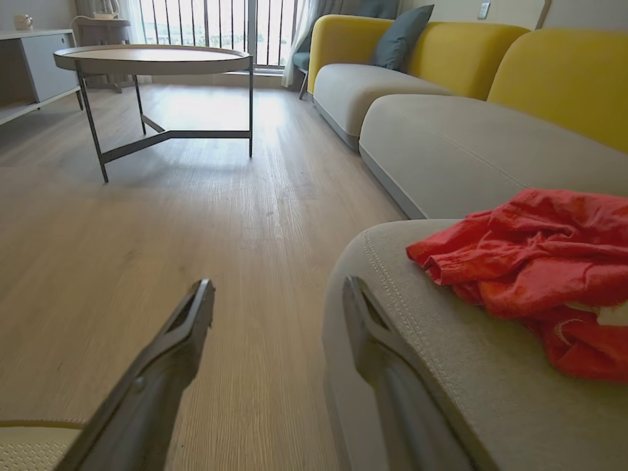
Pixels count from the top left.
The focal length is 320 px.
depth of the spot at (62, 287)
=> 75.7 centimeters
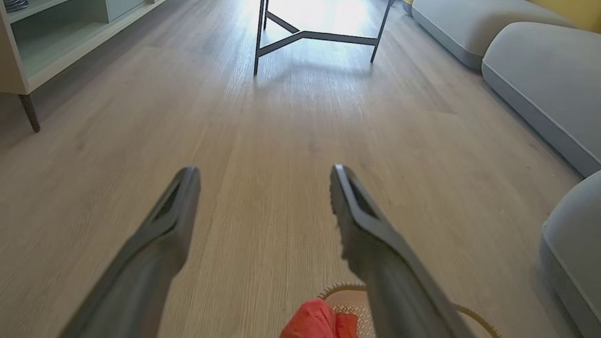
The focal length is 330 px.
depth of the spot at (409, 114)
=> 137.1 centimeters
